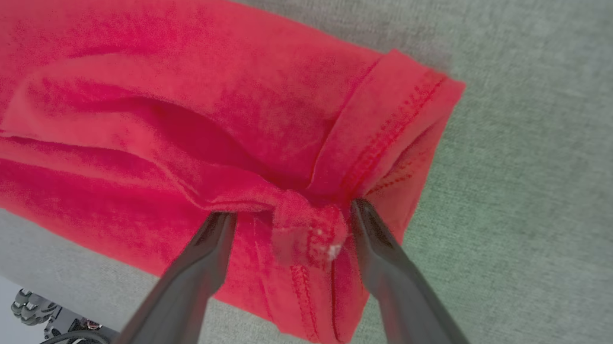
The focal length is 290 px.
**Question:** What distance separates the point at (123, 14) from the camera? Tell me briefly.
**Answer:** The estimated depth of the point at (123, 14) from the camera is 8.8 cm.

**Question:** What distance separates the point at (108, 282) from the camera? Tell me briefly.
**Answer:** The estimated depth of the point at (108, 282) from the camera is 15.6 cm.

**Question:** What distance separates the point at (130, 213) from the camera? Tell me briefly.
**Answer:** The estimated depth of the point at (130, 213) from the camera is 11.7 cm.

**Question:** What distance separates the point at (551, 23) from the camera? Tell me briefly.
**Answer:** The estimated depth of the point at (551, 23) from the camera is 8.6 cm.

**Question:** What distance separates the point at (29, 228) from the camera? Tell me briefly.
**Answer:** The estimated depth of the point at (29, 228) from the camera is 15.3 cm.

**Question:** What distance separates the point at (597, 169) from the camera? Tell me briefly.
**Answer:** The estimated depth of the point at (597, 169) from the camera is 9.7 cm.

